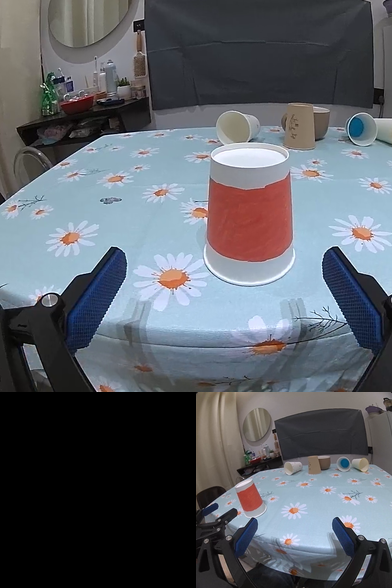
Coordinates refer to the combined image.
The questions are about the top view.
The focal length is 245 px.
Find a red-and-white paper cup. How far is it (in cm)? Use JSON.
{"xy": [249, 226], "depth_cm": 15.4}
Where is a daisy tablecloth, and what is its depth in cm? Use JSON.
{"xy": [362, 184], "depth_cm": 31.1}
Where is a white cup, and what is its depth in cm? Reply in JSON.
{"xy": [235, 127], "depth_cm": 47.3}
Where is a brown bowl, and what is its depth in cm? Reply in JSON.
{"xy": [320, 122], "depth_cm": 49.3}
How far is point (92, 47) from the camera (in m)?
1.027
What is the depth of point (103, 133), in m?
0.986
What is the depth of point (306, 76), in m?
1.069
